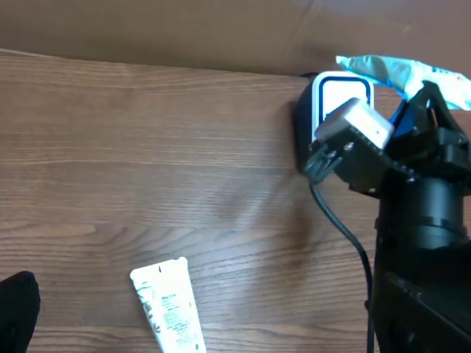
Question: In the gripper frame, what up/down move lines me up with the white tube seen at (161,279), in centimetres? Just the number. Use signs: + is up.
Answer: -20.6

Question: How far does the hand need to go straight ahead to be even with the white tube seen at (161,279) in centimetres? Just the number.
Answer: 21.9

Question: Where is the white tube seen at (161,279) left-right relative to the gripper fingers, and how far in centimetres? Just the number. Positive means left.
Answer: +4.8

